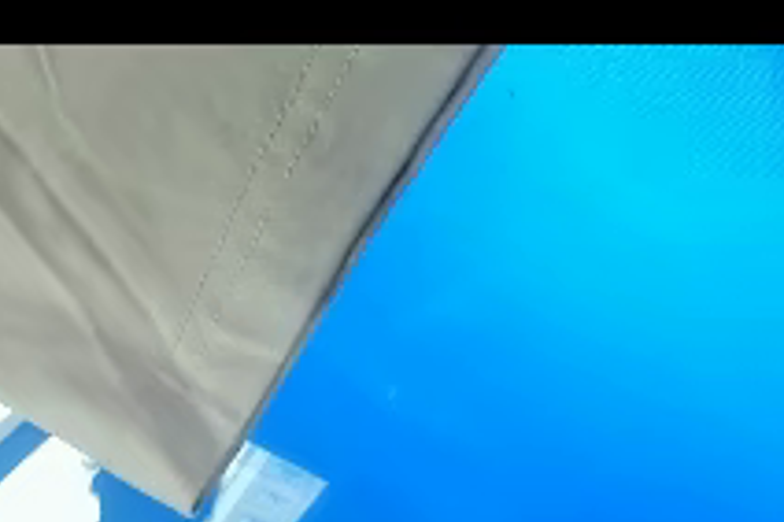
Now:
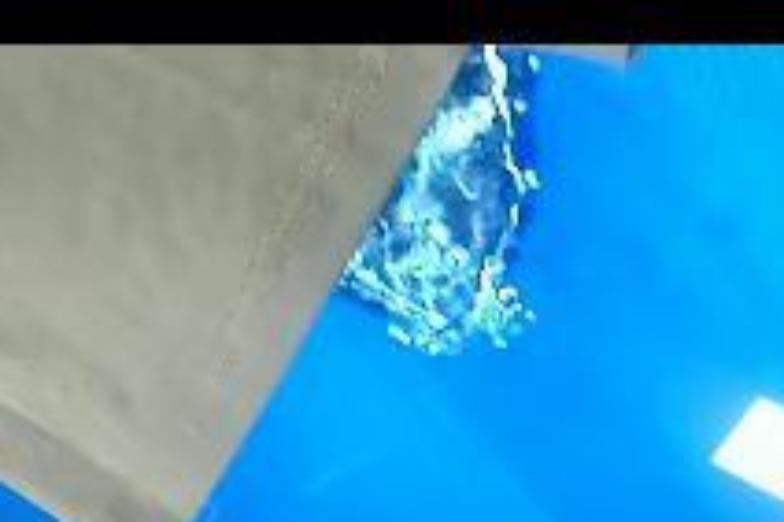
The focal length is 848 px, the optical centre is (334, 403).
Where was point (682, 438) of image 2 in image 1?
out of view
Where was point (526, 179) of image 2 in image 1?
out of view
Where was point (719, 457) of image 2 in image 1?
out of view
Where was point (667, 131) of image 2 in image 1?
out of view
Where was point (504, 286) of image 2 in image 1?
out of view
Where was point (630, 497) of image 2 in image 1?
out of view
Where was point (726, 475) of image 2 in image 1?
out of view
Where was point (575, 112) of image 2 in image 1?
out of view
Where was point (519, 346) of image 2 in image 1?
out of view
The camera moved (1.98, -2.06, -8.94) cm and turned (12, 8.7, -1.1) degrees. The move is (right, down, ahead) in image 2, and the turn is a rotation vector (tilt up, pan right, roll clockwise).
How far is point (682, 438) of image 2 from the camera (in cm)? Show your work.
Match in image 1: out of view, so can't triangulate
Depth ~ 26.0 cm
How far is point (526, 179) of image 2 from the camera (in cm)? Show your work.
Match in image 1: out of view, so can't triangulate
Depth ~ 23.7 cm
